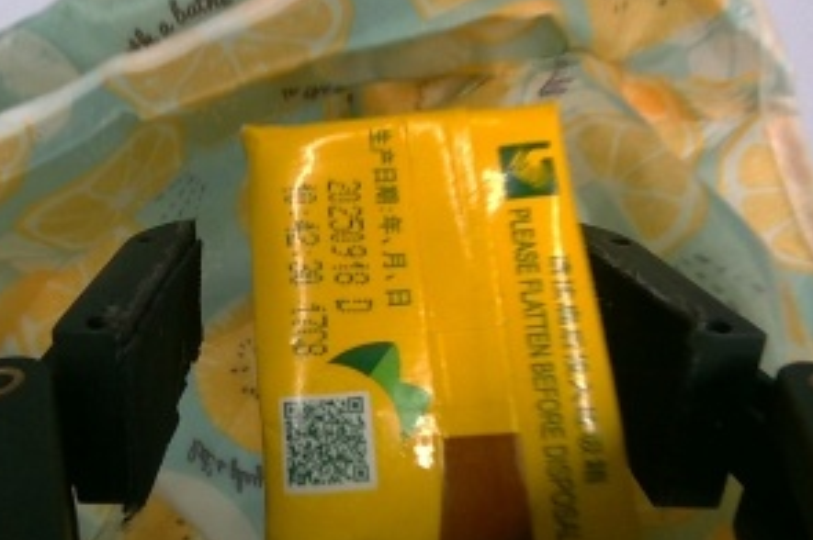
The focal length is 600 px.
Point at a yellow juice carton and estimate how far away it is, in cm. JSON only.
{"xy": [442, 433], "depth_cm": 6.3}
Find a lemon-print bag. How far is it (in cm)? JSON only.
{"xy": [329, 6], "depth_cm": 12.3}
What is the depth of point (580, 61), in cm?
14.1
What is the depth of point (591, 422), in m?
0.063
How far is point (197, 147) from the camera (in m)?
0.167
